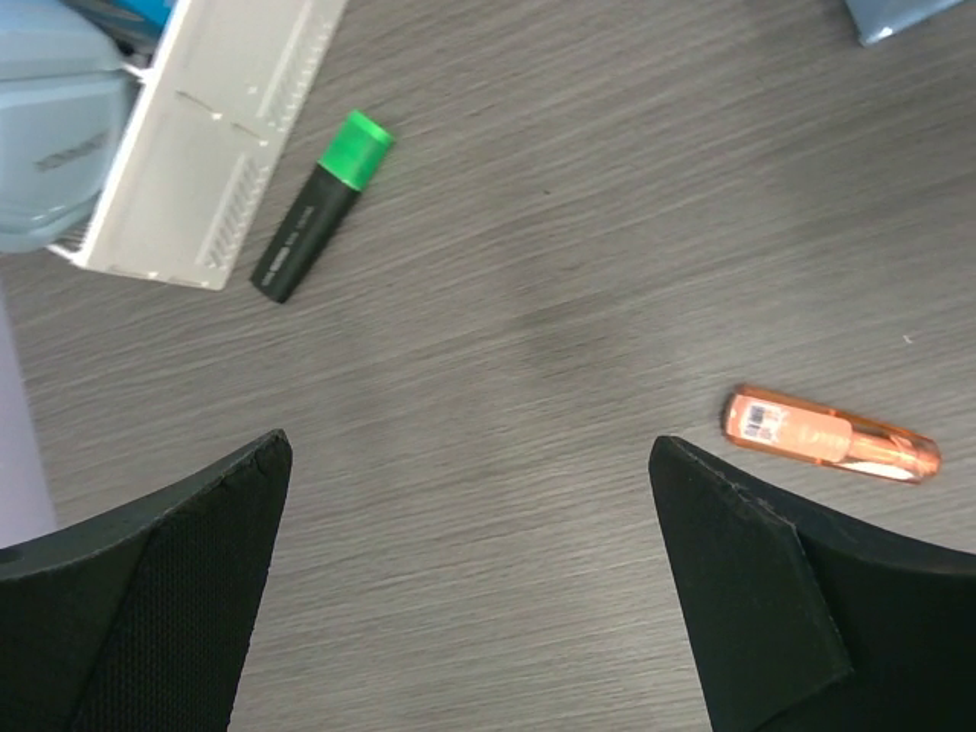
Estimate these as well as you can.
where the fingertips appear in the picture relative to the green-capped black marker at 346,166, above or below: below
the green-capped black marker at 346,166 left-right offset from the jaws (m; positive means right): -0.066
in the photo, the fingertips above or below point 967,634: above
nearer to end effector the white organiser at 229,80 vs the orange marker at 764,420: orange marker
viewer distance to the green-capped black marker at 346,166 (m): 0.296
